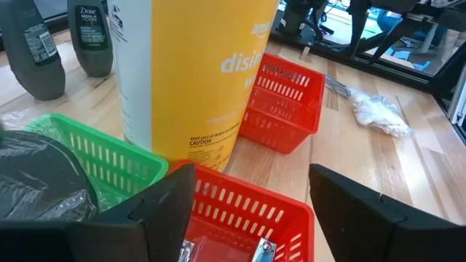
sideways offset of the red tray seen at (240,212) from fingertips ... left by 0.2in
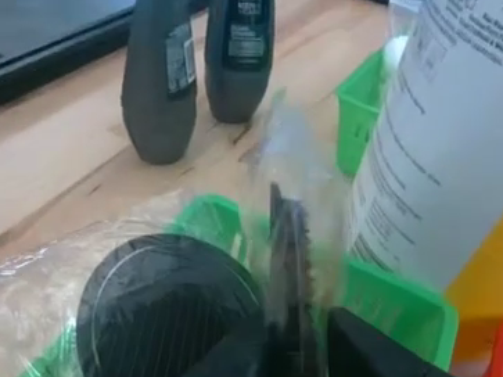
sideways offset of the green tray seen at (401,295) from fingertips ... right by 1.7in
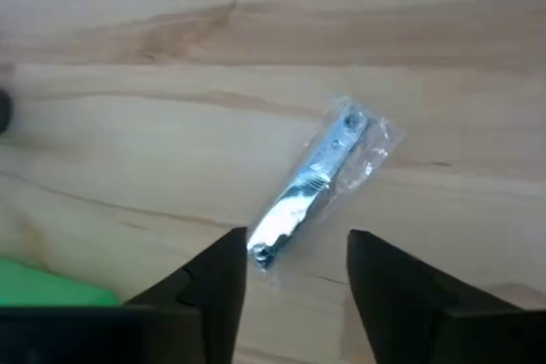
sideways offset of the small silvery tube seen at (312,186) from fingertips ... right by 0.4in
